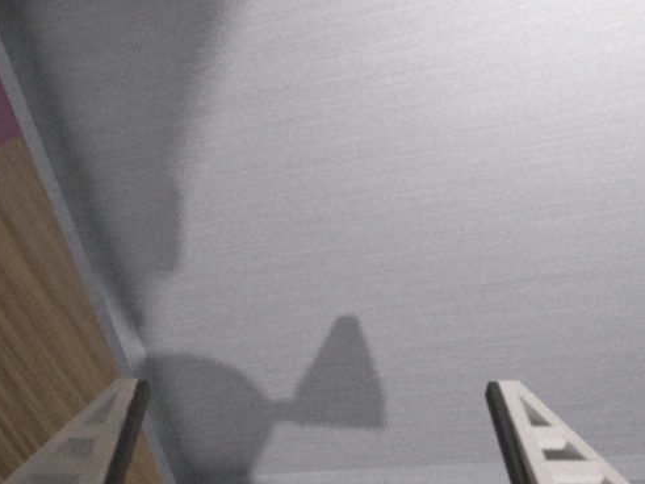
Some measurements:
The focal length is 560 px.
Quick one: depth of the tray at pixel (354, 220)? ~22.5 cm.
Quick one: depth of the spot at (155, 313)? ~25.6 cm.
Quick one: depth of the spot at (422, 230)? ~22.3 cm.
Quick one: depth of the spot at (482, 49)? ~19.4 cm.
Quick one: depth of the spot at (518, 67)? ~19.5 cm.
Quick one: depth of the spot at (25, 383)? ~28.9 cm.
